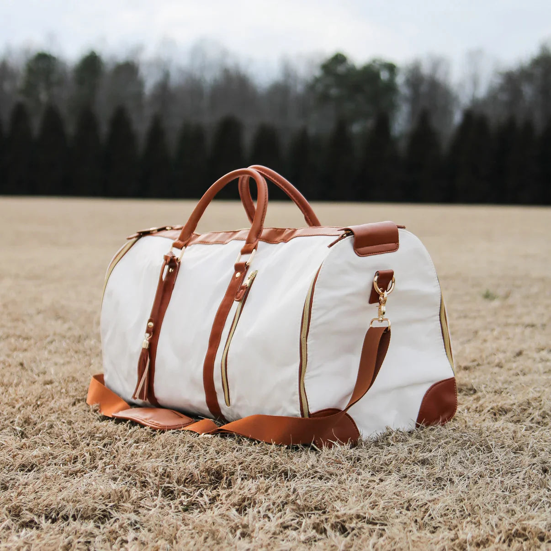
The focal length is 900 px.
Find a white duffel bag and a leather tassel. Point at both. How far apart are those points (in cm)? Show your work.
White duffel bag: at (274, 328), depth ≈ 126.1 cm
Leather tassel: at (144, 377), depth ≈ 141.5 cm
Gap across the image ≈ 22.1 cm
Depth gap = 141.5 - 126.1 = 15.4 cm
Straight-line distance = √(gap across the image² + depth gap²) = √(22.1² + 15.4²) = 26.9 cm
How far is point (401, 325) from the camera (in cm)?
131.0
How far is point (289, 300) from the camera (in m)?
1.259
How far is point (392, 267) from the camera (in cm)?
128.5
